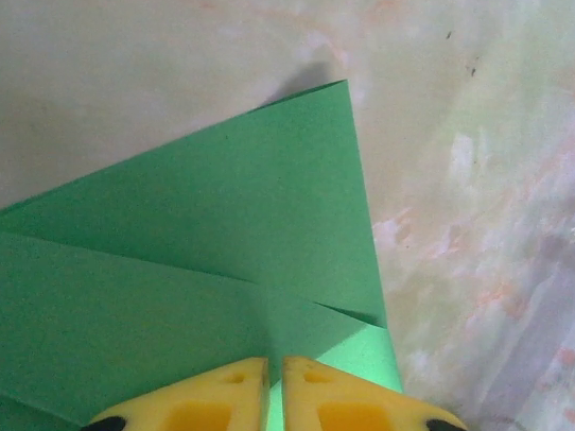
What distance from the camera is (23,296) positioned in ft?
0.191

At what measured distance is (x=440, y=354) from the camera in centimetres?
14.9

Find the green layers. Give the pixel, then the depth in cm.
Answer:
(247,210), 8.1 cm

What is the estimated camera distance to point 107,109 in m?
0.061

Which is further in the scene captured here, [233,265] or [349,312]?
[349,312]

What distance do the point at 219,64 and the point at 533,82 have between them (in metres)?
0.126

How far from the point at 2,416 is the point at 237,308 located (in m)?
0.041

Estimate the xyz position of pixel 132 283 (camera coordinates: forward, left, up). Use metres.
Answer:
(0.068, 0.026, -0.011)

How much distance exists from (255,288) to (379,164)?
0.147 ft

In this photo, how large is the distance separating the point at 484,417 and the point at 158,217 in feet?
0.623

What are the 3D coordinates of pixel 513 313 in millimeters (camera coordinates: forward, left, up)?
(187, -100, -43)

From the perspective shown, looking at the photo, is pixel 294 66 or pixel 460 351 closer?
pixel 294 66

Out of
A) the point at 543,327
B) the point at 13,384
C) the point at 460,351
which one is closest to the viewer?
the point at 13,384

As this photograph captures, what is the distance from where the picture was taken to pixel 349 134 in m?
0.093

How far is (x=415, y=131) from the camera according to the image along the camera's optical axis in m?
0.111

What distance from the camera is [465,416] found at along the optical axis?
0.177 m

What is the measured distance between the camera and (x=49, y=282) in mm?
60

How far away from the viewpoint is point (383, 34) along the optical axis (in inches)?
3.77
